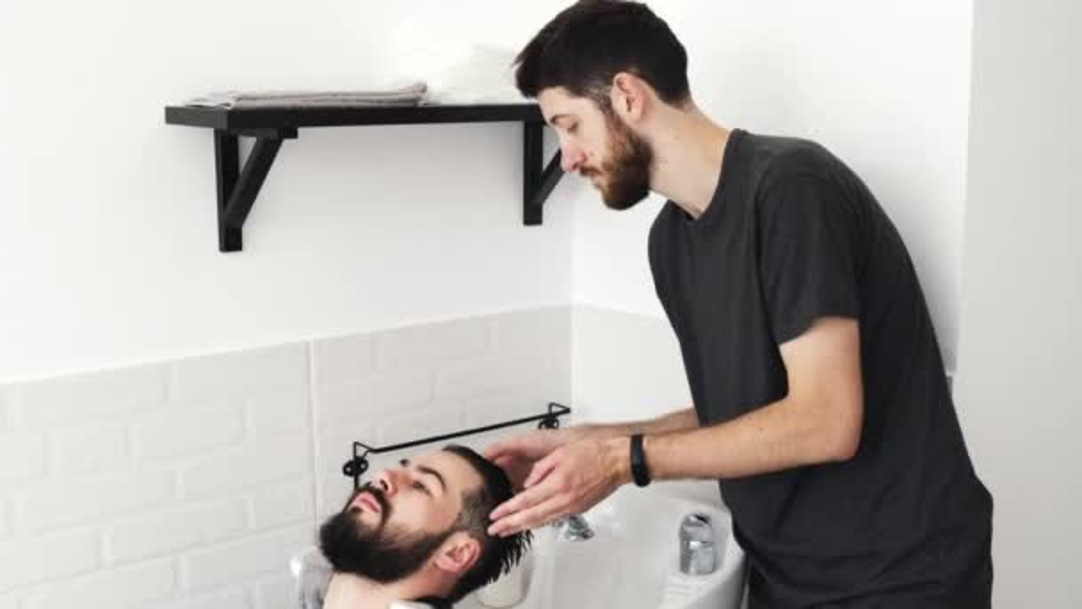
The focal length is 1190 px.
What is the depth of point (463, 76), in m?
2.082
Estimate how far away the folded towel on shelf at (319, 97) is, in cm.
184.9
